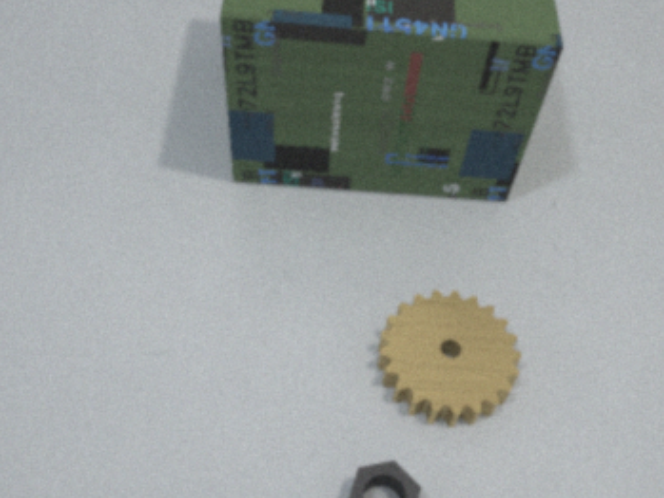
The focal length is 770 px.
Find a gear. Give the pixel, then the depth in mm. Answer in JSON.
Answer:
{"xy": [457, 377], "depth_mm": 201}

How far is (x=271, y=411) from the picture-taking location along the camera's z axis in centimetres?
20.1

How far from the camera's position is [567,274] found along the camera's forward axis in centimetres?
23.3

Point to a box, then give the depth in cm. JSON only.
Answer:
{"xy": [385, 35], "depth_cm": 20.0}

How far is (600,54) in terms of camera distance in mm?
297

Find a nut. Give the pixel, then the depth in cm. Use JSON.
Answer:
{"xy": [387, 479], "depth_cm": 18.6}

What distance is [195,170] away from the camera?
0.250 meters

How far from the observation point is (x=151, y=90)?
10.65 inches

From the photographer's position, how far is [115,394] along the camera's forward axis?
20.2 centimetres
